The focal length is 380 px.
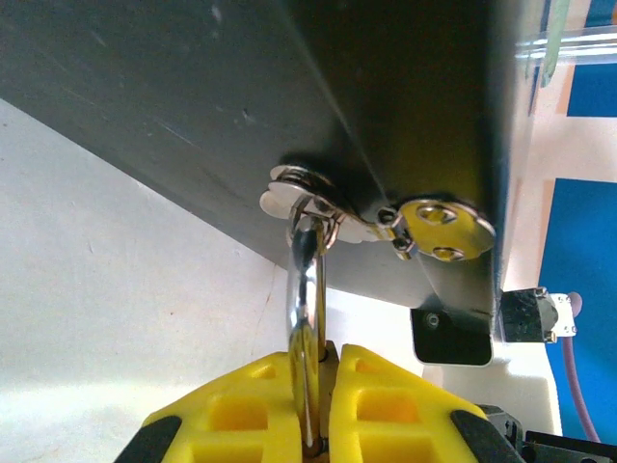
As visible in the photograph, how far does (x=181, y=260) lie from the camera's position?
0.116m

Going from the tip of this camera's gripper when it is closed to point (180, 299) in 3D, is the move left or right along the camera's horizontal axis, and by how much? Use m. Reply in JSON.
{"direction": "left", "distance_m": 0.042}

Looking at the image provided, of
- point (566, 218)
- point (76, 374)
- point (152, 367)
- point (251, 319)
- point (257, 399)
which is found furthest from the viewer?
point (566, 218)

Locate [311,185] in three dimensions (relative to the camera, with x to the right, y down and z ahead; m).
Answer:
(0.000, -0.008, 0.067)

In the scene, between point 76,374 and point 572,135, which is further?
point 572,135

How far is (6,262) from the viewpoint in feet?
0.247

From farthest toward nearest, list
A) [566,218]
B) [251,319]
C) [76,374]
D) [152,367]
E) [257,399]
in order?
[566,218] > [251,319] > [152,367] > [76,374] > [257,399]

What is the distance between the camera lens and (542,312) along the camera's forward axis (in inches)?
7.02

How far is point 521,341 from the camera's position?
0.173m

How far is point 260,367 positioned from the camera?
0.082 meters

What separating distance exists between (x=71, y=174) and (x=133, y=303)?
1.50 inches

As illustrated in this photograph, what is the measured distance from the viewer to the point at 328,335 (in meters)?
0.221

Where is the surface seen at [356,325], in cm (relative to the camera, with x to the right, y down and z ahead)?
(3.3, 6.7, 26.3)

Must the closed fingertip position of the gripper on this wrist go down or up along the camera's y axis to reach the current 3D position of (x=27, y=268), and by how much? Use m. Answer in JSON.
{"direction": "up", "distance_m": 0.027}

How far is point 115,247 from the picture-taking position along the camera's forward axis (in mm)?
95

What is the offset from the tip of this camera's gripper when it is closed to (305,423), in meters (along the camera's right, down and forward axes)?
(-0.002, 0.000, -0.027)

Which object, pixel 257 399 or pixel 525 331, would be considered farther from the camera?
pixel 525 331

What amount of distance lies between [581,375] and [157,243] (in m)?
0.618

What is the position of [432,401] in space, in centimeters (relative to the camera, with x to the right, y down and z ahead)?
(2.2, 3.1, 6.7)

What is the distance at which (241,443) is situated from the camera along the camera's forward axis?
57 millimetres

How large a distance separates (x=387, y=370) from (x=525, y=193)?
635mm

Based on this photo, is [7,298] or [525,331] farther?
[525,331]

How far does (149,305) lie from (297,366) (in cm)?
6.0

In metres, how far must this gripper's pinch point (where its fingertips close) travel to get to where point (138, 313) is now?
0.052

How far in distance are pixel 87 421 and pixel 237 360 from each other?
6.0 cm

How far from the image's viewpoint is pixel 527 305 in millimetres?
175

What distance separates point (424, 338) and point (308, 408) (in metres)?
0.131
